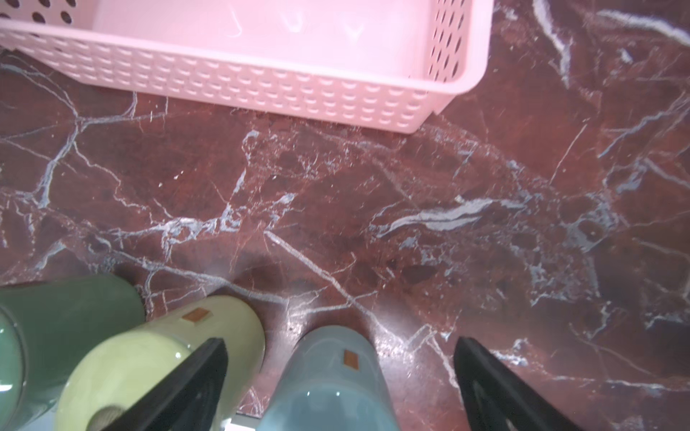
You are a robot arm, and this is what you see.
(1) What is the depth gap between the gripper fingertips and the pink basket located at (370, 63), along the approach direction only (cm)? Number only.
Solution: 19.1
(2) Does the end effector need a leftward or rightward shift to align with the pink basket?
Solution: right
(3) gripper cam: up or down to line up with the pink basket?
Solution: up
